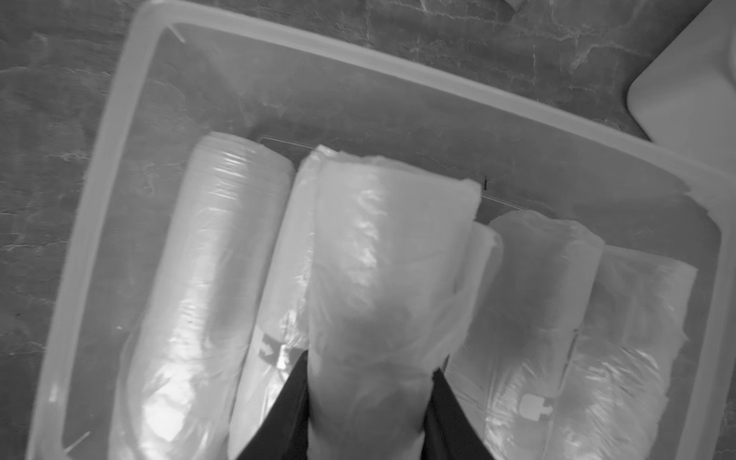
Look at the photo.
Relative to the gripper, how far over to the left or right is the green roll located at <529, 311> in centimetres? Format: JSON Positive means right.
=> {"right_cm": 7.3}
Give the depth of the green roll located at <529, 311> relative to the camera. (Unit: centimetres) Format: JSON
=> {"answer_cm": 11.4}
